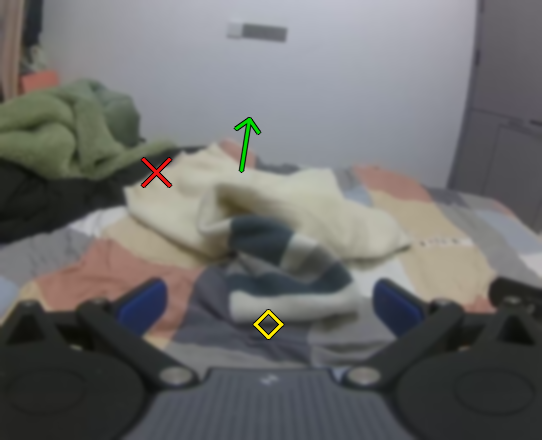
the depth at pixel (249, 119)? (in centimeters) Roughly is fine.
187
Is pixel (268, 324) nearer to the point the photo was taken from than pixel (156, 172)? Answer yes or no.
Yes
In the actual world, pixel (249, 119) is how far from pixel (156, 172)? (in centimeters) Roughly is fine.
131
